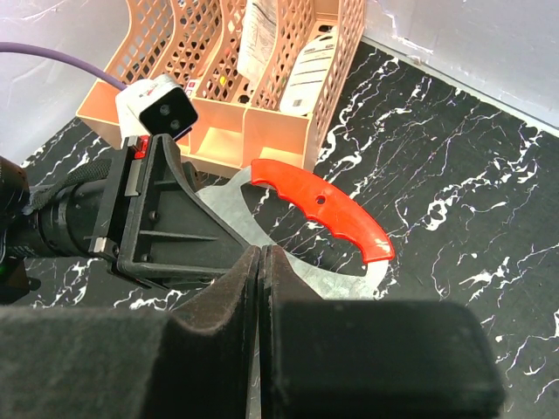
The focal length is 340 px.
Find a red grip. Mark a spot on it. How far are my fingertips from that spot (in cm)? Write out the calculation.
Where the fingertips would meet: pixel (261, 251), depth ≈ 14.9 cm
Red grip: pixel (371, 239), depth ≈ 21.5 cm
Ahead = object depth - fingertip depth = 21.5 - 14.9 = 6.6 cm
Right of the fingertips ≈ 6.5 cm
Down from the fingertips ≈ 0.0 cm
Distance = √(ahead² + right² + down²) = √(6.6² + 6.5² + 0.0²) = 9.3 cm
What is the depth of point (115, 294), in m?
0.45
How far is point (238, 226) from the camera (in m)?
0.23
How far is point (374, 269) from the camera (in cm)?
21.0
